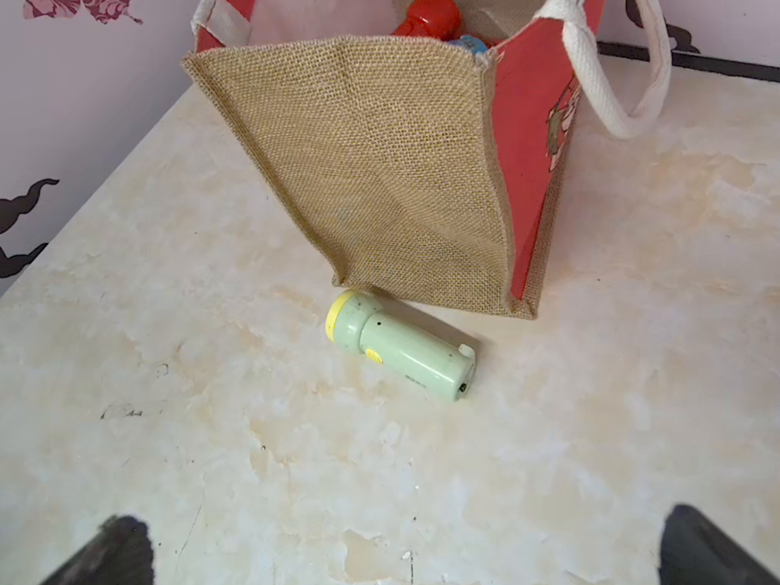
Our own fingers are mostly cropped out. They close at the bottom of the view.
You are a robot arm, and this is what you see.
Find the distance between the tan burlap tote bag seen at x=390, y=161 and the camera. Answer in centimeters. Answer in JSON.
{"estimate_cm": 31.8}
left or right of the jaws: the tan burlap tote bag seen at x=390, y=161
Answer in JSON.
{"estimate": "left"}
